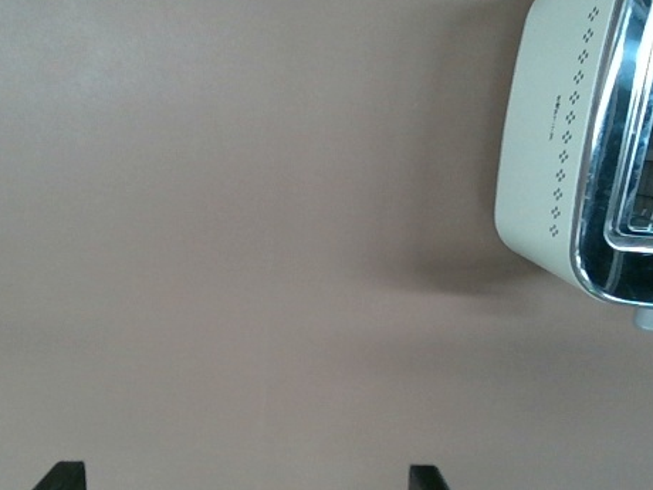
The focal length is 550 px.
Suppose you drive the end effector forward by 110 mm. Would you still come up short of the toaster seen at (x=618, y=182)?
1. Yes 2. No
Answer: 1.
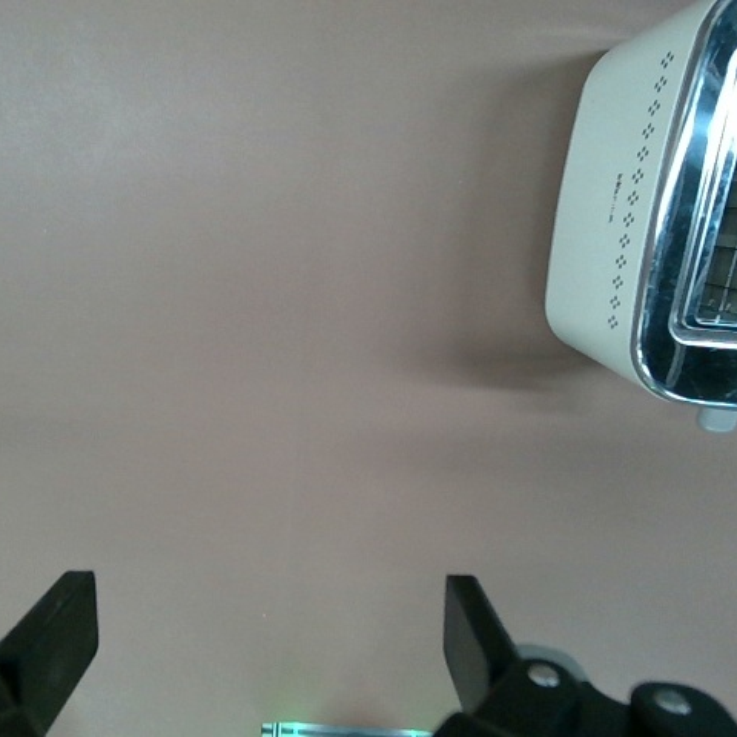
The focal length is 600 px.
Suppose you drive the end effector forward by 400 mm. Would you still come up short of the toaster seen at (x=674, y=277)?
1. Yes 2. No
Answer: 2.
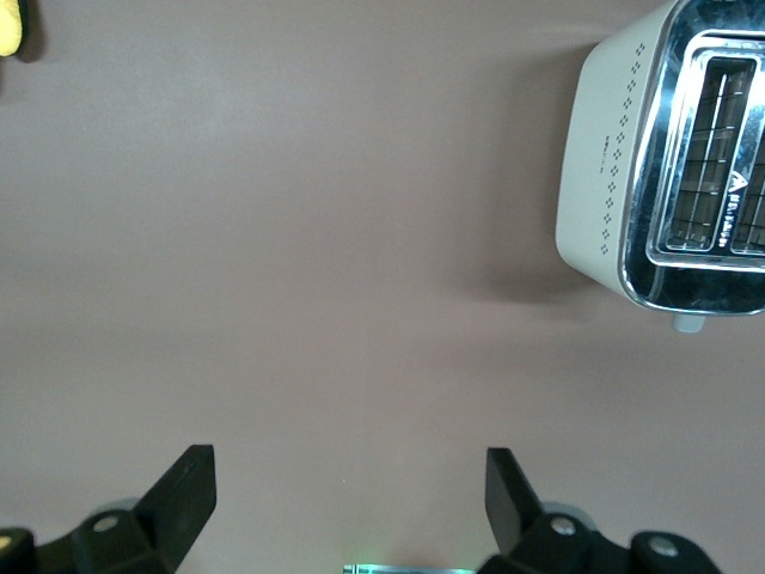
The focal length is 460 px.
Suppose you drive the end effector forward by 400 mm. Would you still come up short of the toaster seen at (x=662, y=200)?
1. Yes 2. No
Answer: 2.
